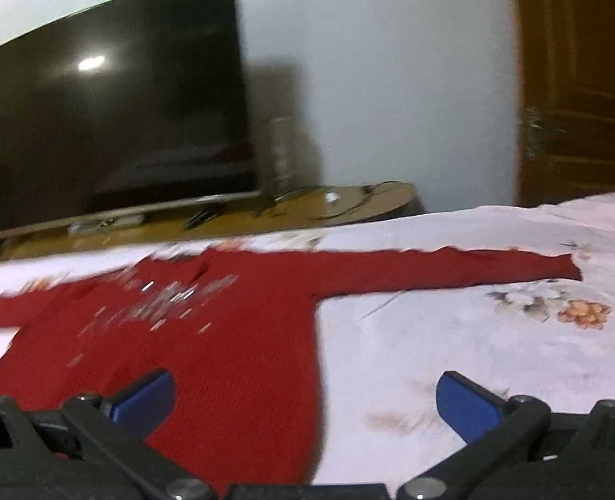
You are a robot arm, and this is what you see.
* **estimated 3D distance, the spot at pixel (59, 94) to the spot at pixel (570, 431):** 55.2 in
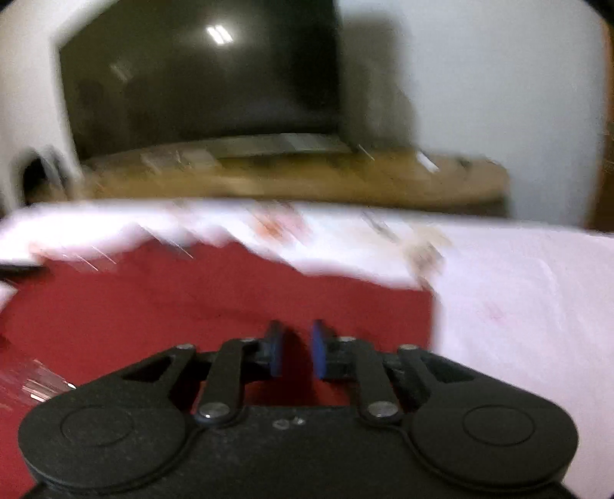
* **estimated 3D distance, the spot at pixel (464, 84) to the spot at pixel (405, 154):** 13.3 in
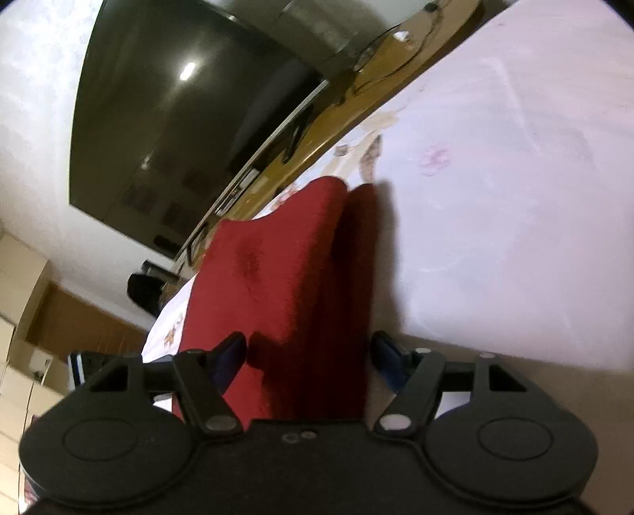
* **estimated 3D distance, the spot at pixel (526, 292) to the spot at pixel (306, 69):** 29.0 in
